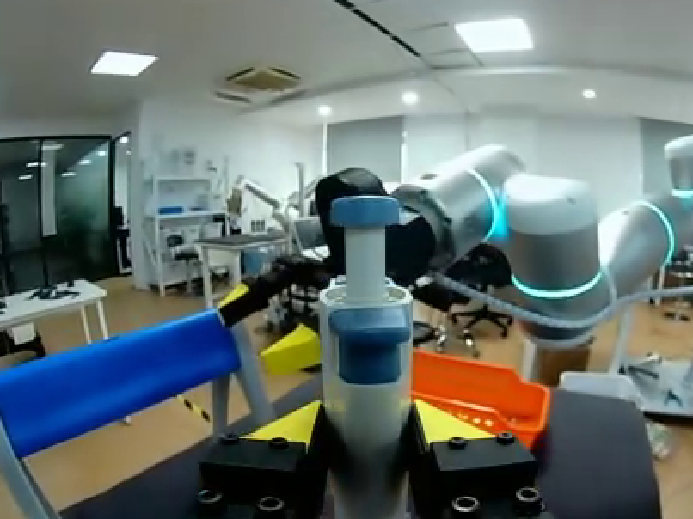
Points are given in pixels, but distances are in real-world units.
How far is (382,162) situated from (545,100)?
286.8 cm

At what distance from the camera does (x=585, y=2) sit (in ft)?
5.39

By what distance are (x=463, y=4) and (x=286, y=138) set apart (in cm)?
438.8

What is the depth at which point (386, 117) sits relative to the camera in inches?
227.55

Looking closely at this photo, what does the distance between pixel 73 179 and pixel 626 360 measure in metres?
6.83

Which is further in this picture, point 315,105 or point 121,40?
point 315,105

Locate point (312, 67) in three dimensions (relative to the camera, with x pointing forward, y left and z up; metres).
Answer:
(3.687, 0.405, 2.152)

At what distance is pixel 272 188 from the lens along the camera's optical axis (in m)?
5.88

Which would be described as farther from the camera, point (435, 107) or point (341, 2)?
point (435, 107)

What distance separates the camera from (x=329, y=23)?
2567 millimetres

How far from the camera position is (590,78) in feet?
9.14

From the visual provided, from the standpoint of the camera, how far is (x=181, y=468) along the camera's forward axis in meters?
0.44

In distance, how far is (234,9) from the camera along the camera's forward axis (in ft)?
7.19

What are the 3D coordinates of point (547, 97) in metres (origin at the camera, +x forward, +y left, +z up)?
(3.771, -2.506, 2.079)

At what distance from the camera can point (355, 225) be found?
9.5cm

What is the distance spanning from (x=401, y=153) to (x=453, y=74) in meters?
2.27

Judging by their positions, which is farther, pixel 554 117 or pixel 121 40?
pixel 554 117
